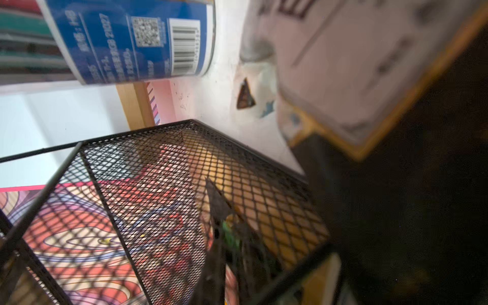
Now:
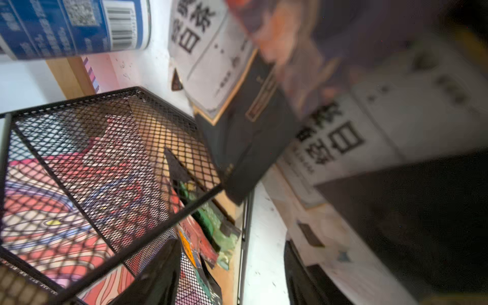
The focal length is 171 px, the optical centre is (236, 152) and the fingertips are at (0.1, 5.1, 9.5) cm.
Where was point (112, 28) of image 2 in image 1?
[175, 49]
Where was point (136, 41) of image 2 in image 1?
[197, 65]
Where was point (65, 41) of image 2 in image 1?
[129, 64]
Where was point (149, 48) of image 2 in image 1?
[209, 72]
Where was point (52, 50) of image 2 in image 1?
[116, 74]
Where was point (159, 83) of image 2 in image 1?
[214, 111]
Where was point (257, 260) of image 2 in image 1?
out of view
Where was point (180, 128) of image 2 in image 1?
[233, 159]
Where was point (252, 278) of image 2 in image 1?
out of view
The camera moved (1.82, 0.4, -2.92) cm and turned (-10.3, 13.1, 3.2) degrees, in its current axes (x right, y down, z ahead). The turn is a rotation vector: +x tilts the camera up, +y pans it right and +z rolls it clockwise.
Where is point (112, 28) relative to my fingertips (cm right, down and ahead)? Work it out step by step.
Same point in image 1: (175, 49)
Lens distortion: small
Corrected for the turn = (175, 49) rotated by (10.3, -13.1, -3.2) degrees = (103, -12)
Shift in y = -12 - 28 = -40 px
Pixels from centre = -12 - 152 = -164 px
Depth = (focal length · move down - pixels from centre · move ahead) / shift = (171 · 0.4 - (-164) · (-2.92)) / (-40) = (68.4 - 478.88) / (-40) = -410.48 / (-40) = 10.3 cm
Right of the camera ≈ -7.5 cm
Down from the camera ≈ -7.0 cm
Offset = (right, down, depth) - fingertips = (-7.5, -7.0, 10.3) - (0.1, 5.1, 9.5) = (-7.6, -12.1, 0.8) cm
Between the fingers? no
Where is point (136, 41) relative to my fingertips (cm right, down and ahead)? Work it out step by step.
Same point in image 1: (197, 65)
Lens distortion: small
Corrected for the turn = (197, 65) rotated by (10.3, -13.1, -3.2) degrees = (137, 15)
Shift in y = 15 - 41 = -26 px
Pixels from centre = 15 - 152 = -137 px
Depth = (focal length · move down - pixels from centre · move ahead) / shift = (171 · 0.4 - (-137) · (-2.92)) / (-26) = (68.4 - 400.04) / (-26) = -331.64 / (-26) = 12.8 cm
Right of the camera ≈ -7.5 cm
Down from the camera ≈ -7.8 cm
Offset = (right, down, depth) - fingertips = (-7.5, -7.8, 12.8) - (0.1, 5.1, 9.5) = (-7.6, -12.9, 3.3) cm
Between the fingers? no
